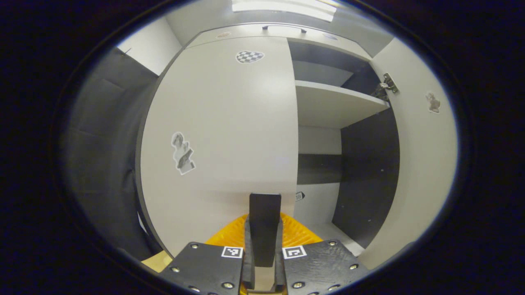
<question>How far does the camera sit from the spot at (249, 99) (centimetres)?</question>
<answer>approximately 17.4 centimetres</answer>
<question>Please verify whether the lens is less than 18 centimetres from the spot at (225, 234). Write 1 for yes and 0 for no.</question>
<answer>1</answer>
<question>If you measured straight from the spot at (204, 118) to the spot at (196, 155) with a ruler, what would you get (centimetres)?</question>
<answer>approximately 6.1 centimetres</answer>
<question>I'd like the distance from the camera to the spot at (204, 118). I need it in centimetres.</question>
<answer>approximately 17.0 centimetres</answer>
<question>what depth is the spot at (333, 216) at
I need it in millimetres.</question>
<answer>approximately 426 millimetres</answer>
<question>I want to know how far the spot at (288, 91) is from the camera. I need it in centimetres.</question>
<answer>approximately 17.7 centimetres</answer>
